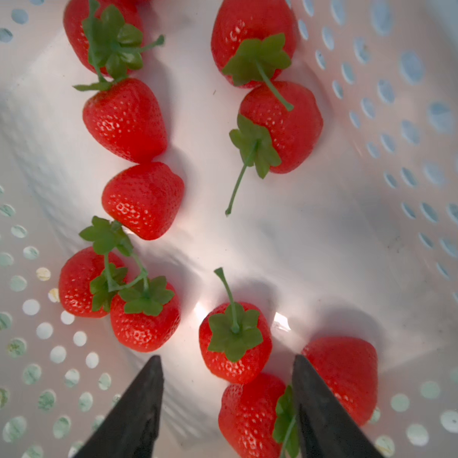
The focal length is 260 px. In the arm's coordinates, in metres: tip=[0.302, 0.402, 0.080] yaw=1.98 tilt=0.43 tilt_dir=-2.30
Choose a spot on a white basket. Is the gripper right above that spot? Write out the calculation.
White basket: at (332, 247)
Where the gripper would land: (232, 326)
Error right in the image ≈ 0.053 m
Error up in the image ≈ 0.036 m
Image right, in the arm's axes = (cos(yaw), sin(yaw)) = (cos(1.98), sin(1.98)) = (-0.398, 0.917)
Image up, in the arm's axes = (-sin(yaw), cos(yaw)) = (-0.917, -0.398)
Move = error right · image right + error up · image up = 0.053 · (-0.398, 0.917) + 0.036 · (-0.917, -0.398) = (-0.054, 0.034) m
Target = tip + move = (0.302, 0.402) + (-0.054, 0.034) = (0.248, 0.436) m
Distance to move = √((-0.054)² + 0.034²) = 0.064 m
Lined up (within 0.02 m)? 0.064 ≥ 0.02, so no
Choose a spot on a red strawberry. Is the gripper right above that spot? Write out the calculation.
Red strawberry: at (143, 193)
Where the gripper would land: (232, 326)
Error right in the image ≈ -0.050 m
Error up in the image ≈ 0.064 m
Image right, in the arm's axes = (cos(yaw), sin(yaw)) = (cos(1.98), sin(1.98)) = (-0.398, 0.917)
Image up, in the arm's axes = (-sin(yaw), cos(yaw)) = (-0.917, -0.398)
Move = error right · image right + error up · image up = -0.050 · (-0.398, 0.917) + 0.064 · (-0.917, -0.398) = (-0.039, -0.071) m
Target = tip + move = (0.302, 0.402) + (-0.039, -0.071) = (0.263, 0.331) m
Distance to move = √((-0.039)² + (-0.071)²) = 0.081 m
Lined up (within 0.02 m)? 0.081 ≥ 0.02, so no
